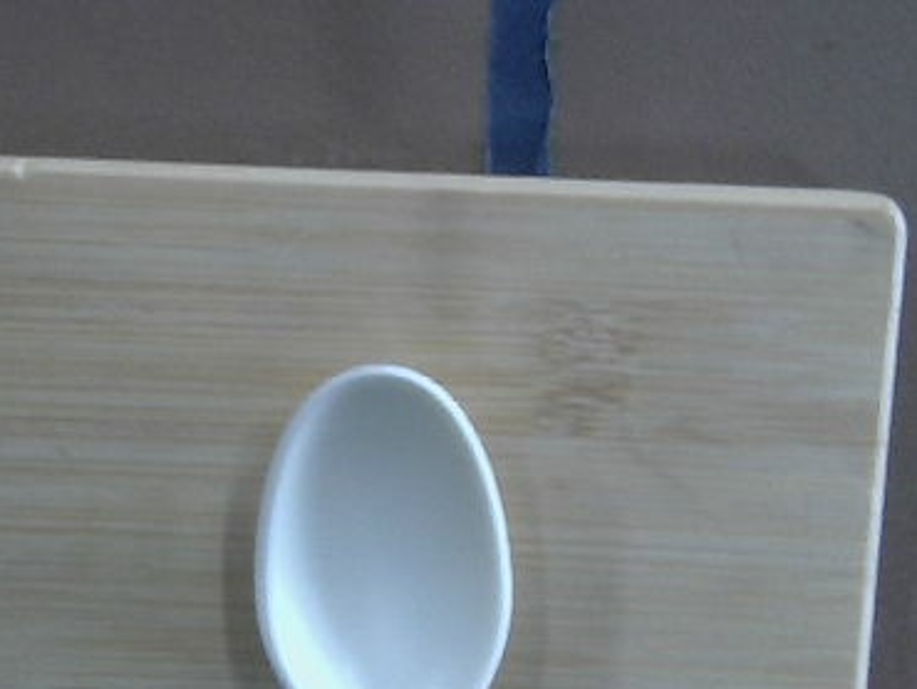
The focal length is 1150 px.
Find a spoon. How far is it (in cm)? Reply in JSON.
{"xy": [382, 566], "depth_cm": 15.4}
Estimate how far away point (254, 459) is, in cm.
15.9
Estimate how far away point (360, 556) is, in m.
0.154
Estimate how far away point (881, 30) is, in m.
0.165
